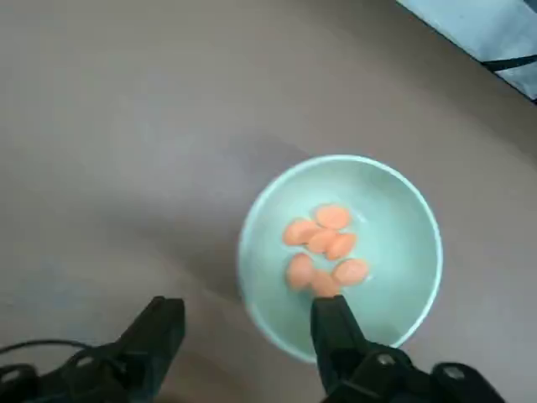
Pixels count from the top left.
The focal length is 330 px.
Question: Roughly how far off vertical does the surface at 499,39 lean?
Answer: 85°.

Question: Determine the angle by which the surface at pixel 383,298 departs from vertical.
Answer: 47°.

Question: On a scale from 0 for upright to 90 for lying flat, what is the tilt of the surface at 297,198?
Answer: 59°.

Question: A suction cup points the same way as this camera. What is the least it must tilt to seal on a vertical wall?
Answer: 84°.

